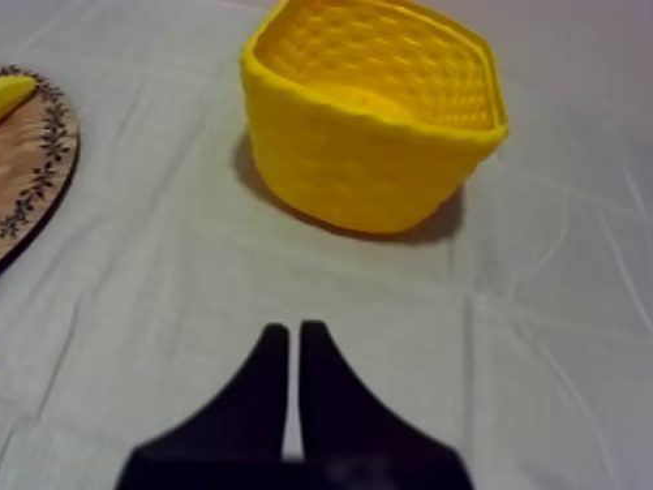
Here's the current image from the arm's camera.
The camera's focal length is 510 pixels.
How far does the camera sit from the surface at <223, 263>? 0.322 metres
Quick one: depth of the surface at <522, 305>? 0.355 metres
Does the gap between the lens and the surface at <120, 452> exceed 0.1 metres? Yes
